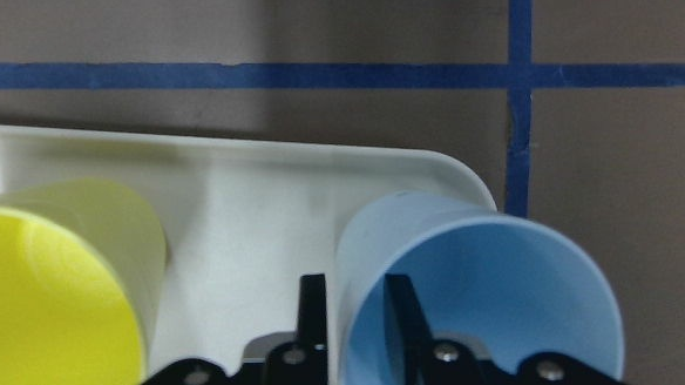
- left or right from the fingertips to the cup at [49, 270]: left
- end effector approach distance the cup at [49, 270] (m): 0.041
